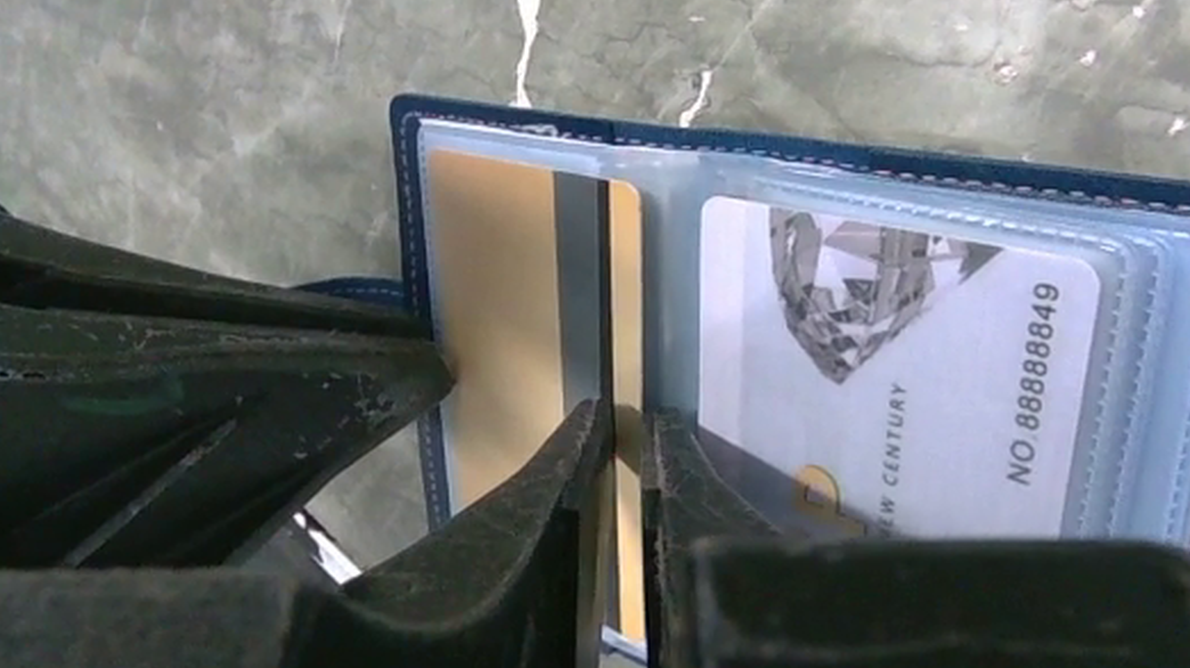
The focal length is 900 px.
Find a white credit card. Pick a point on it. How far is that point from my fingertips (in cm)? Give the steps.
Where the fingertips would meet: pixel (643, 414), depth: about 14.9 cm
White credit card: pixel (897, 370), depth: about 12.0 cm
Forward = object depth - fingertip depth = 12.0 - 14.9 = -2.9 cm
Right of the fingertips: about 3.5 cm
Down from the fingertips: about -0.9 cm
Total distance = sqrt(forward^2 + right^2 + down^2) = sqrt((-2.9)^2 + 3.5^2 + (-0.9)^2) = 4.6 cm
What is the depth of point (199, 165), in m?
0.233
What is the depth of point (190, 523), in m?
0.154
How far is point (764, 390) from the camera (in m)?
0.135
